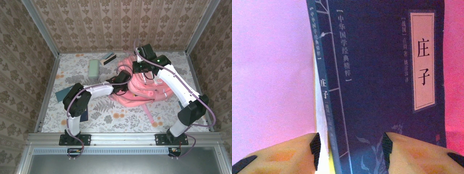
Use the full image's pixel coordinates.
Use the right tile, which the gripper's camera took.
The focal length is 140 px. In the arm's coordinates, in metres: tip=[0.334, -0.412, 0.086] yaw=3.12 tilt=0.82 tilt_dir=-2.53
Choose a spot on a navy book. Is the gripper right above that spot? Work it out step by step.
Navy book: at (377, 72)
Spot straight below the gripper: (345, 136)
Offset right in the image ≈ 0.028 m
Offset up in the image ≈ 0.046 m
Image right, in the arm's axes = (cos(yaw), sin(yaw)) = (cos(3.12), sin(3.12)) = (-1.000, 0.022)
Image up, in the arm's axes = (-sin(yaw), cos(yaw)) = (-0.022, -1.000)
Move = offset right × image right + offset up × image up = 0.028 × (-1.000, 0.022) + 0.046 × (-0.022, -1.000) = (-0.029, -0.045) m
Target = tip + move = (0.334, -0.412) + (-0.029, -0.045) = (0.305, -0.457) m
Distance to move = √((-0.029)² + (-0.045)²) = 0.054 m
Lined up (within 0.02 m)? 0.054 ≥ 0.02, so no
